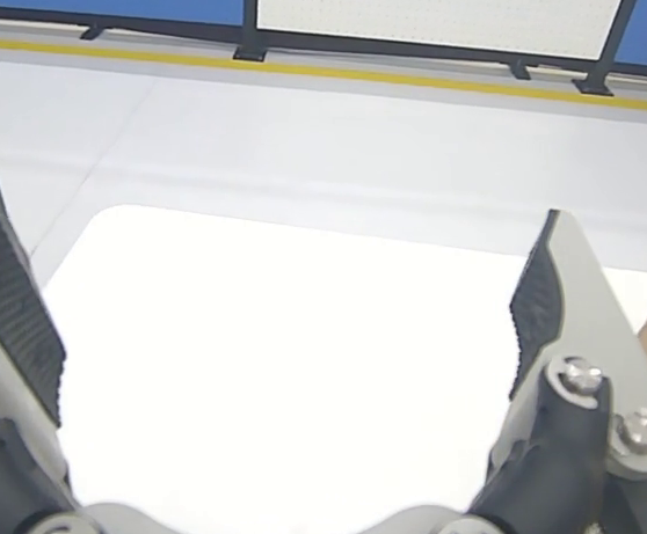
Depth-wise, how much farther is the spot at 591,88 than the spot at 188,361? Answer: 196 cm
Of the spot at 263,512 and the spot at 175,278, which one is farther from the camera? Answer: the spot at 175,278
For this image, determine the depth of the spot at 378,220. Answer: 157 cm
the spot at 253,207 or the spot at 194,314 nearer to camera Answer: the spot at 194,314
